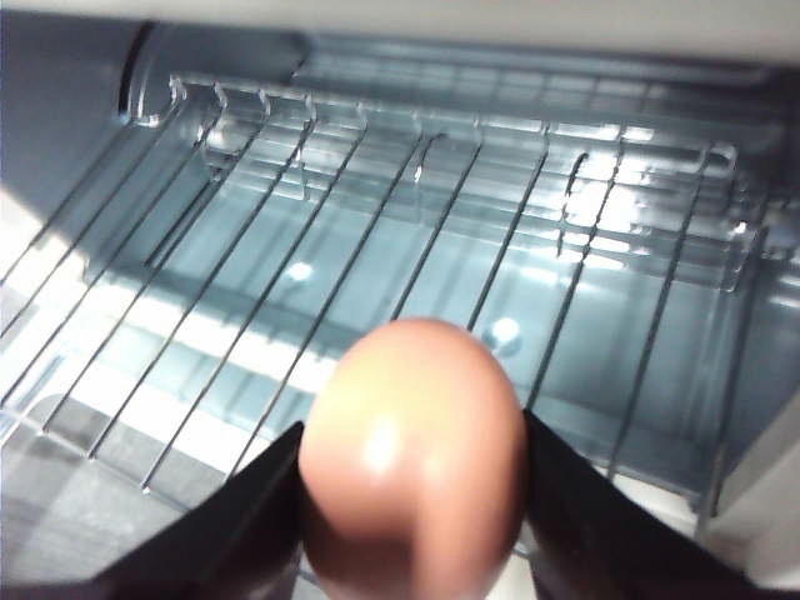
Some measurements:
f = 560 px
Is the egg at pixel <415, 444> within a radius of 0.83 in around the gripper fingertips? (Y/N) N.
